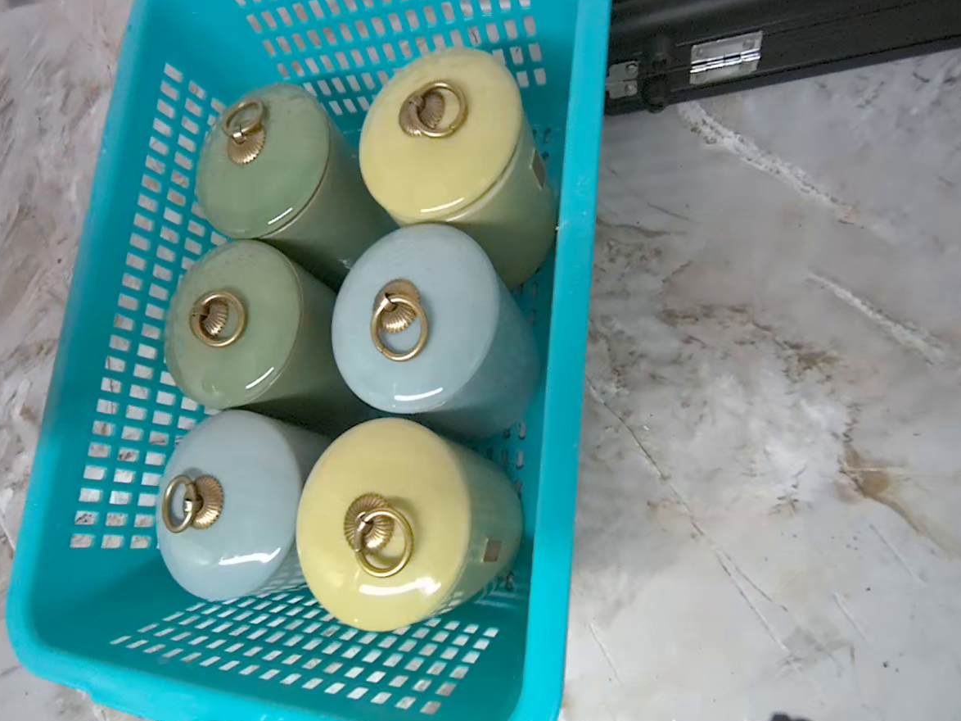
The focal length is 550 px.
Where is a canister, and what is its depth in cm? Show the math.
Pixel: (408, 514)
Edges: (353, 626), (451, 443)
Size in the image = sqrt((451 - 353)^2 + (626 - 443)^2) = 208 px
True size: about 7.7 cm
Distance from the camera = focal length * true size / size in the image = 550 * 7.7 / 208 = 20.4 cm
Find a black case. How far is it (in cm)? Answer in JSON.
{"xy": [724, 16], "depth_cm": 25.7}
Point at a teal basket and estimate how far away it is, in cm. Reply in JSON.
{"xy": [435, 699], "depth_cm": 21.4}
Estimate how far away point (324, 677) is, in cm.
22.6
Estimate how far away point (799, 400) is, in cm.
26.9
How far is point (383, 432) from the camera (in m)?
0.225
